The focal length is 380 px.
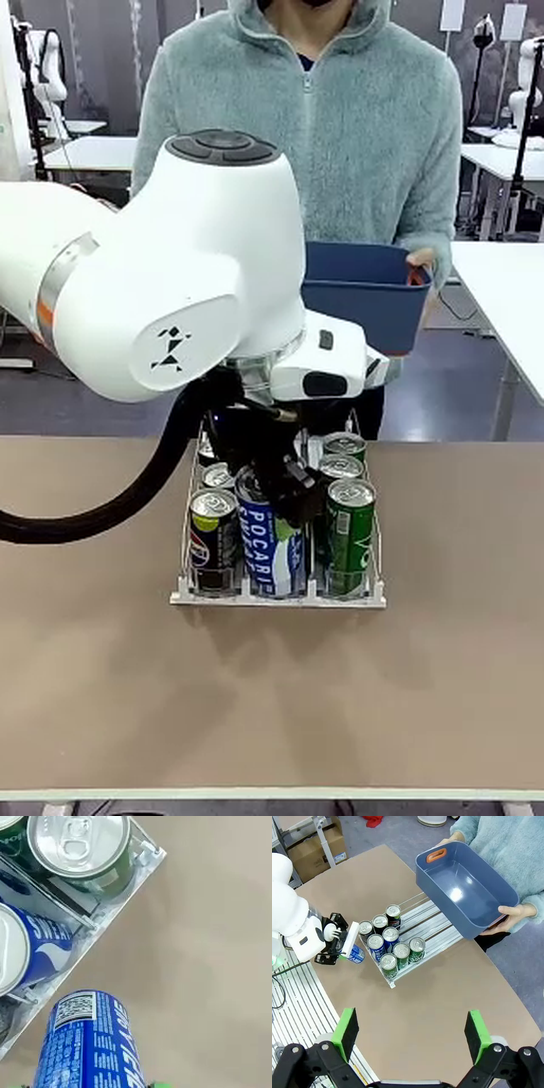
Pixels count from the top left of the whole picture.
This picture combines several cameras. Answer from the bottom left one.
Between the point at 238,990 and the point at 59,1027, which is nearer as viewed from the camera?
the point at 59,1027

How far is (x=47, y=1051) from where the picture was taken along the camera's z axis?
0.151 m

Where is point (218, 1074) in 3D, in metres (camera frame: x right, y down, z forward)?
(0.077, 0.109, 0.328)

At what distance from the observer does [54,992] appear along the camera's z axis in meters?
0.327

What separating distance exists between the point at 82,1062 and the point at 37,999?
203 millimetres

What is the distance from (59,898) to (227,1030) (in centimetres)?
18.5

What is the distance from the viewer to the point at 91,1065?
12.9 centimetres

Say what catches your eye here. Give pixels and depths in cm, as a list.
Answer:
- rack (86,942): 32.1 cm

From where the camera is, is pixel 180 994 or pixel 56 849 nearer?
pixel 56 849

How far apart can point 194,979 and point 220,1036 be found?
0.186ft

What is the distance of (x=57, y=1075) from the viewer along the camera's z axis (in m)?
0.125

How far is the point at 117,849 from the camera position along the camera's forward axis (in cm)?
18.5

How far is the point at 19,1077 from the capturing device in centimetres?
33.2

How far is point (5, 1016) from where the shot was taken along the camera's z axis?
10.70 inches

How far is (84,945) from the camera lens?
321 millimetres

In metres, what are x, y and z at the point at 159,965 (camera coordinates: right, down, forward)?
(0.020, 0.012, 0.326)

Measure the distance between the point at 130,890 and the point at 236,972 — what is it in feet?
0.375
